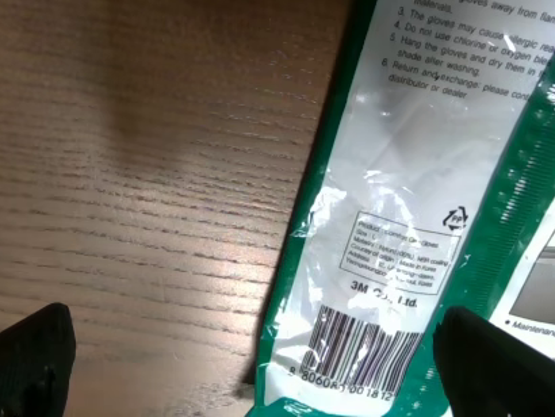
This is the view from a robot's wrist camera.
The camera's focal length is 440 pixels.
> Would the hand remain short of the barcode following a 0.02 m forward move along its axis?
yes
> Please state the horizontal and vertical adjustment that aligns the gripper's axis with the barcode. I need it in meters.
right by 0.038; down by 0.051
